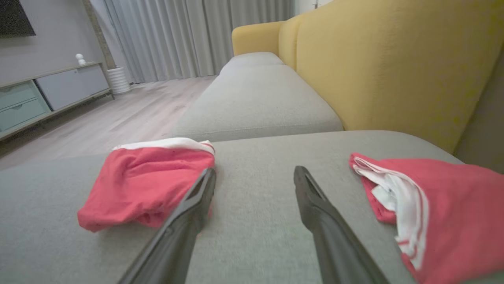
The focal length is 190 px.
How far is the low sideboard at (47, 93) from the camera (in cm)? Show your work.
Actual size ~ 37.9 cm
Edges: (41, 74), (55, 114)
Size in pixels = sqrt((55 - 41)**2 + (114 - 74)**2) = 42 px
Depth = focal length * actual size / size in pixels = 190 * 37.9 / 42 = 171.5 cm
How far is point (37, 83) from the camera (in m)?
1.692
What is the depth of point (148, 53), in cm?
335.3
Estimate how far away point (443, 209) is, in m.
0.189
